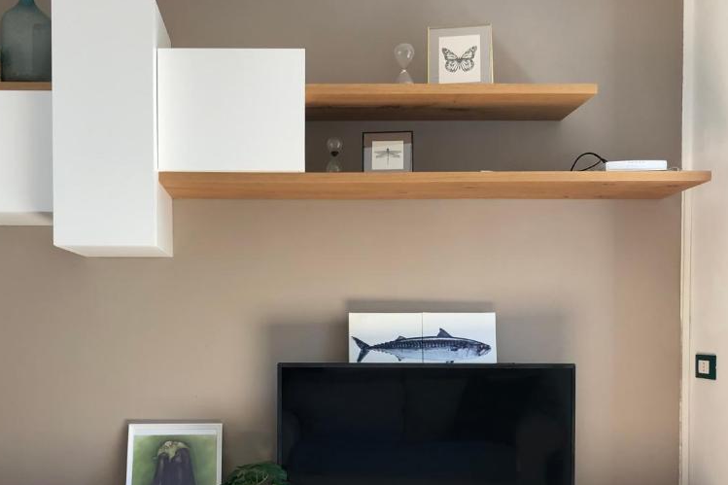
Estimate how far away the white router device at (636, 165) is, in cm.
247.3
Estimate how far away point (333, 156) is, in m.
2.660
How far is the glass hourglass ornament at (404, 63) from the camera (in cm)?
263.7
